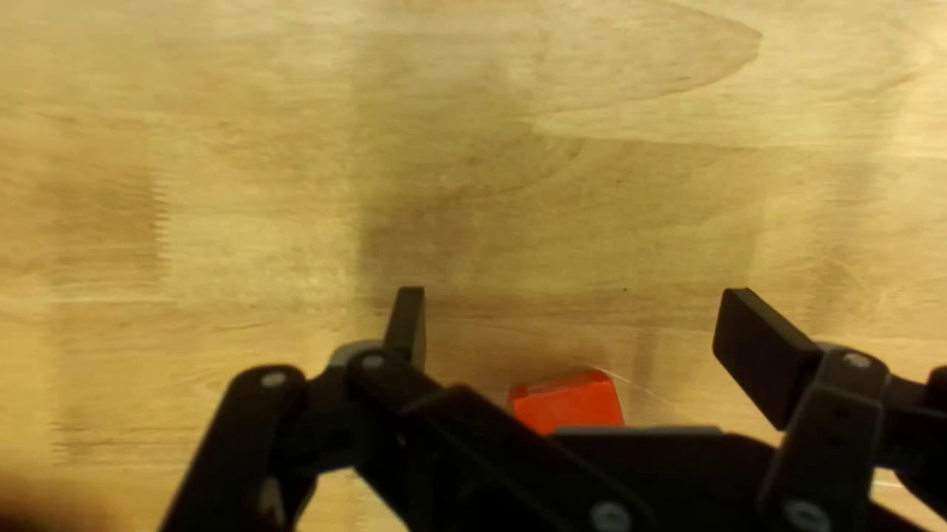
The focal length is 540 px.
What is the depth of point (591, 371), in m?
0.23
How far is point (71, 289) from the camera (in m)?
0.22
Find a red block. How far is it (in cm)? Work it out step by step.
Position in the image: (567, 401)
Opposite edges: (512, 408), (617, 397)
Size in the image = √((617 - 512)² + (408 - 397)²) = 106 px
True size ≈ 4.1 cm
Depth = focal length × true size / size in the image = 540 × 4.1 / 106 = 20.9 cm
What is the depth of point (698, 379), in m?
0.23
